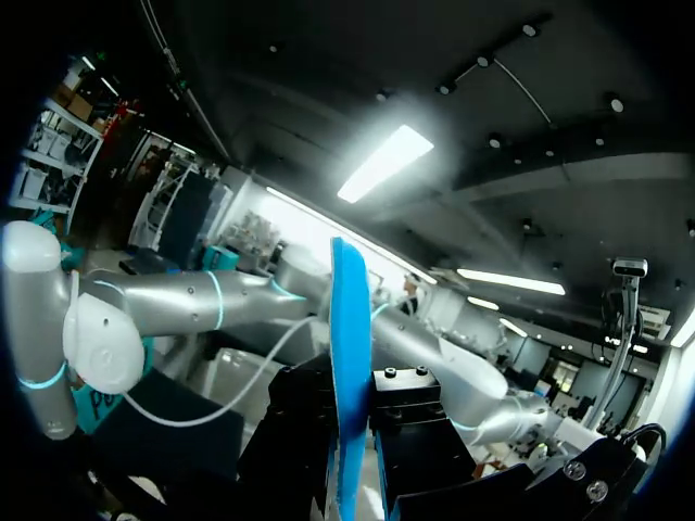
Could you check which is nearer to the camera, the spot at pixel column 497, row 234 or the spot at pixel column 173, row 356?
the spot at pixel column 173, row 356
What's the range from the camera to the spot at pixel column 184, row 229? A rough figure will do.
roughly 1.5 m
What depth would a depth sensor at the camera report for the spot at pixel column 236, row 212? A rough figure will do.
roughly 5.2 m
